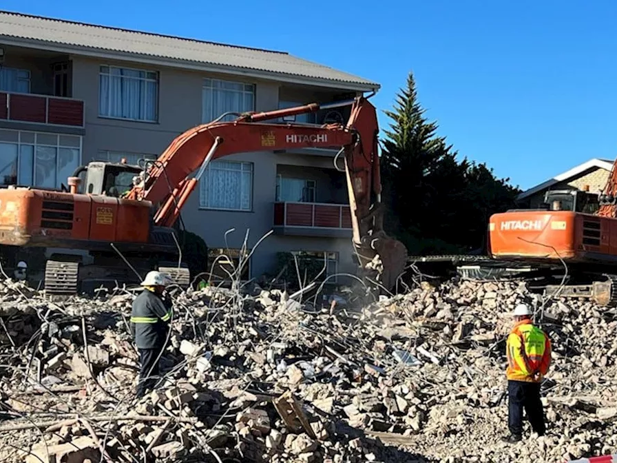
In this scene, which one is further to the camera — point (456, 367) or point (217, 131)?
point (217, 131)

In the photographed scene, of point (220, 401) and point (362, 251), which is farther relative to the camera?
point (362, 251)

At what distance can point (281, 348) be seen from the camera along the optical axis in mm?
14334

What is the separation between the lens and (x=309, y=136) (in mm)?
20206

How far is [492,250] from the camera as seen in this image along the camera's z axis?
2030 cm

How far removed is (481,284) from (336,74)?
1535cm

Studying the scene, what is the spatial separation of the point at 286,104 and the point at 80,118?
716cm

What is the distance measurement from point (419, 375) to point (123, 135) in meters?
17.1

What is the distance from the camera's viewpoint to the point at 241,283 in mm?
16985

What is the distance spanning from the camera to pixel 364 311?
1798 centimetres

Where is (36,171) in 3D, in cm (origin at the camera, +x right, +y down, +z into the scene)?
(-702, -156, 2799)

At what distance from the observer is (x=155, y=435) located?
9.32 m

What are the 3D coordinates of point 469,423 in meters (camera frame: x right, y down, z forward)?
(1.81, 2.15, 11.91)

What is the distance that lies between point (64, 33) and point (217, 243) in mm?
7229

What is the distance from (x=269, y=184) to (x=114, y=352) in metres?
18.9

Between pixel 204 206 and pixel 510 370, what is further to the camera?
pixel 204 206

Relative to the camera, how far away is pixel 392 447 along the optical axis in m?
10.8

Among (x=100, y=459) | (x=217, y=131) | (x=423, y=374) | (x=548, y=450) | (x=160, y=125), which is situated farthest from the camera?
(x=160, y=125)

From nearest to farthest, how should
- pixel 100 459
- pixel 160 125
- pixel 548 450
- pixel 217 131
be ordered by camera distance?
pixel 100 459 < pixel 548 450 < pixel 217 131 < pixel 160 125

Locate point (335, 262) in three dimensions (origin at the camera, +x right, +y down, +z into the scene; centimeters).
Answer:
(84, 96, 3281)

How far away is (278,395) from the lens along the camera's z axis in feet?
36.8

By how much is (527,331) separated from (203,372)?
4058 mm

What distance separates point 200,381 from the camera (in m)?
12.3
